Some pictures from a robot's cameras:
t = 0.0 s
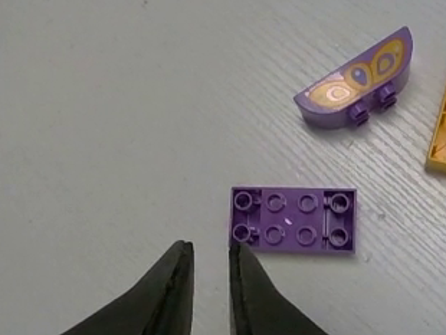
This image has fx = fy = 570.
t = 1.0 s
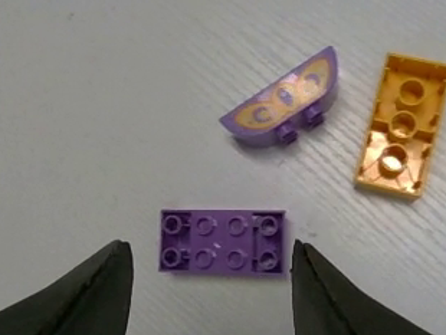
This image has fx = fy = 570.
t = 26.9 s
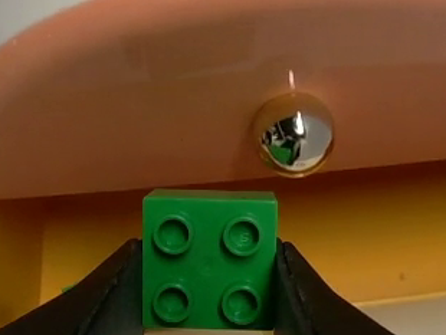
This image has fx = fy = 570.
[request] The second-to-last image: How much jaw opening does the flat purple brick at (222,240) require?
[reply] The flat purple brick at (222,240): about 0.032 metres.
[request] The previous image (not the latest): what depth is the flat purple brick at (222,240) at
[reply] 0.279 metres from the camera.
